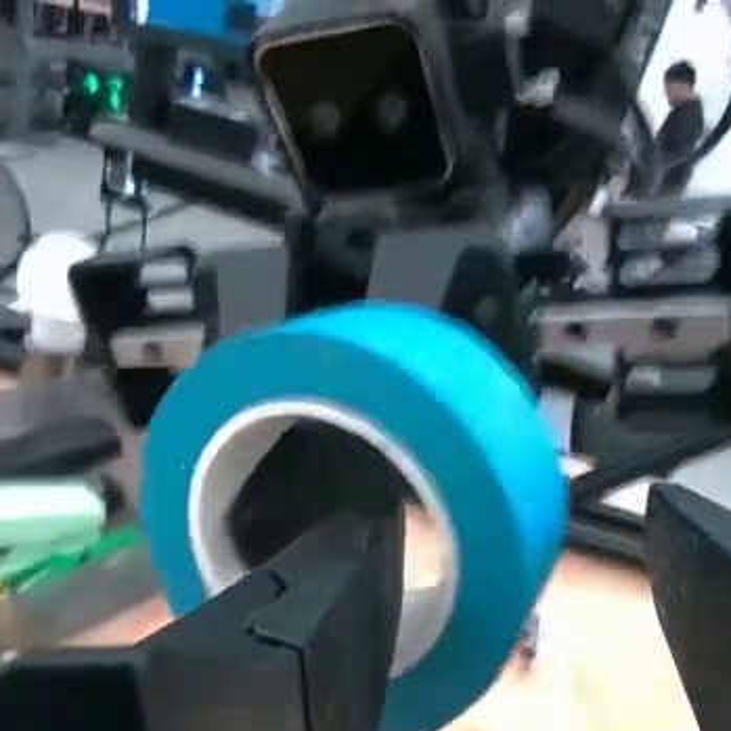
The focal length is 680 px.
TCP correction for the blue tape roll: Left: 18 mm, up: 29 mm
